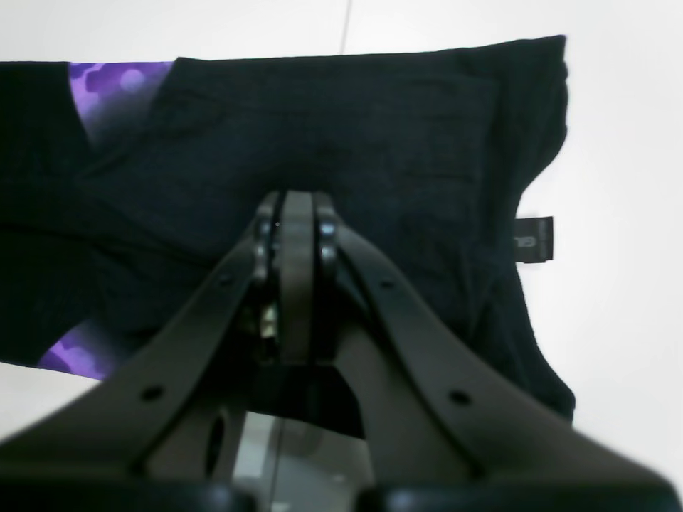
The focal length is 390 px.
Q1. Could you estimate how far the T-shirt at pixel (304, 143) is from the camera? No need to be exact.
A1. 20 centimetres

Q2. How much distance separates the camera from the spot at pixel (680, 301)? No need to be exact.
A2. 19 centimetres

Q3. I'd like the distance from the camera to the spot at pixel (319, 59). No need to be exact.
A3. 20 centimetres

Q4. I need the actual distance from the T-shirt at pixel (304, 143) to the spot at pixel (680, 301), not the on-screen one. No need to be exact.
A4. 19 centimetres

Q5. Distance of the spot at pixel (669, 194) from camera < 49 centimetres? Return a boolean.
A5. True

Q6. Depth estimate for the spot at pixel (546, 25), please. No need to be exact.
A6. 20 centimetres

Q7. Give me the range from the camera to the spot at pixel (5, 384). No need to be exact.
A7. 21 centimetres

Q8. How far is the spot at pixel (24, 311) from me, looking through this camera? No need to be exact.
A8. 20 centimetres

